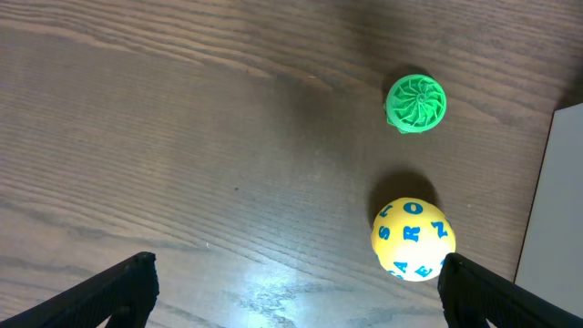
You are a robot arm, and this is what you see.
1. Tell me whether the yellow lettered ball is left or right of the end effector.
Right
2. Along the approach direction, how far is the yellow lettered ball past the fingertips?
Roughly 102 mm
